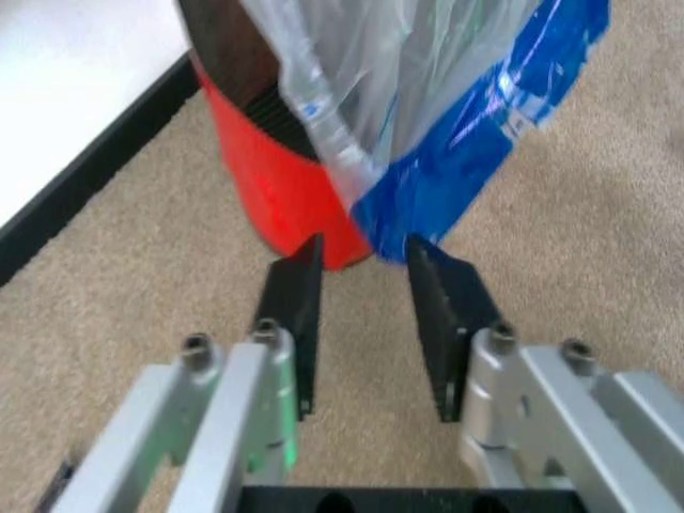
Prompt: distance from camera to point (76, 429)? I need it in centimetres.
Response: 40.1 centimetres

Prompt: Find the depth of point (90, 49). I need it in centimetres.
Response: 39.8 centimetres

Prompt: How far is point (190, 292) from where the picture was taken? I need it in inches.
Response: 17.7 inches

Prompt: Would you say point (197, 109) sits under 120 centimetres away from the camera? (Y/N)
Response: Y

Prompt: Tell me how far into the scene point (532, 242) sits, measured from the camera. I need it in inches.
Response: 17.8 inches

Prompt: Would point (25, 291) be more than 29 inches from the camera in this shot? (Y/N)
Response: N

